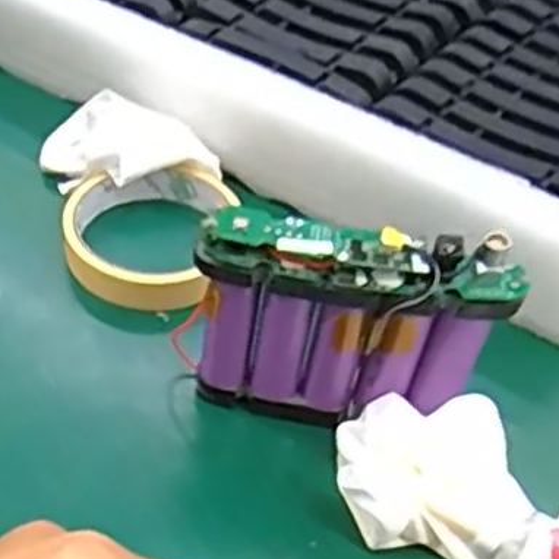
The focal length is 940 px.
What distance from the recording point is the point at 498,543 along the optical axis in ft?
1.157

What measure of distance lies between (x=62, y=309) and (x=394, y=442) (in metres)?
0.173

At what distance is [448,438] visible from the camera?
14.76 inches

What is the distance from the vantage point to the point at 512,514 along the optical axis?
357 millimetres

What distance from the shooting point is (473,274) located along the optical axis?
1.177 ft

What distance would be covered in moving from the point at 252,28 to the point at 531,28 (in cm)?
15.1

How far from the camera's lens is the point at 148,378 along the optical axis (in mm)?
434

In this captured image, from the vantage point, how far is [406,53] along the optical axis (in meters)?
0.545

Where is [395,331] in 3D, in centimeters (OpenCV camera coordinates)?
(4.3, 2.1, 37.4)

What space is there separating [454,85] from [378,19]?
0.070 m

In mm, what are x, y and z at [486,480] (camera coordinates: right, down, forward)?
(77, 77, 365)

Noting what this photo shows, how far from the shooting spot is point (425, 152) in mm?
464

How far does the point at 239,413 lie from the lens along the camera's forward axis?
414mm

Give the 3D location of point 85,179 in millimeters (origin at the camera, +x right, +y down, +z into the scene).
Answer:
(-99, -51, 488)

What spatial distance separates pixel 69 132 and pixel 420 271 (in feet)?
0.778

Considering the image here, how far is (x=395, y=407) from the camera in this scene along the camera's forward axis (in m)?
0.386
